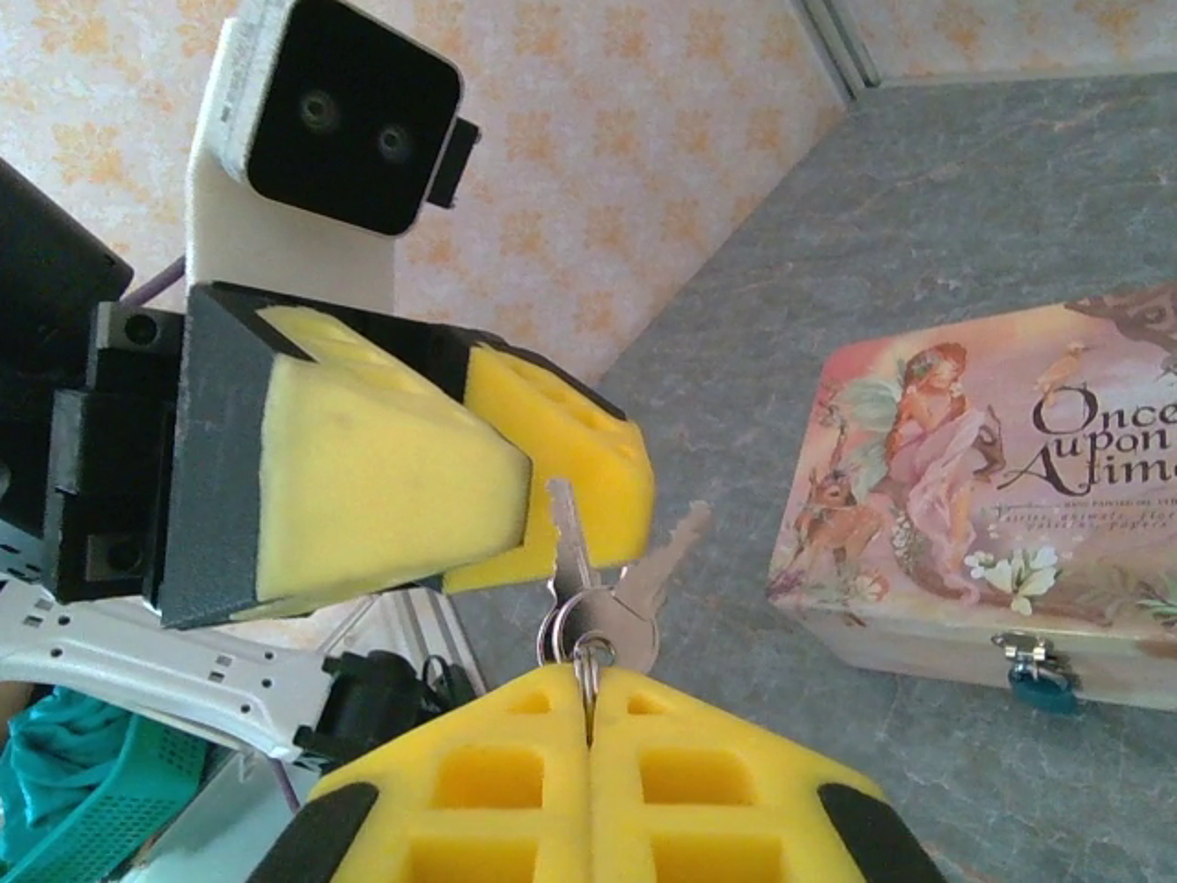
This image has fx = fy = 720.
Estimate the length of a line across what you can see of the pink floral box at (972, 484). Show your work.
Actual span ≈ 18.9 cm
Opposite edges: (972, 322), (972, 681)
Apparent span = 681 - 322 = 359 px
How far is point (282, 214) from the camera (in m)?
0.165
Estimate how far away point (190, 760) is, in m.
0.792
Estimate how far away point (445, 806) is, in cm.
6.6
